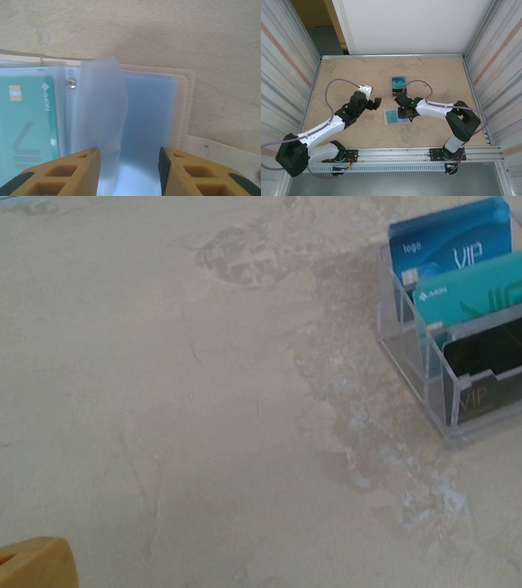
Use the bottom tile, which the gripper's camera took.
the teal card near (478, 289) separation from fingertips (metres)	0.235
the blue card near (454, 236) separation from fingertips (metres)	0.250
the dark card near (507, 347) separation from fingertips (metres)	0.217
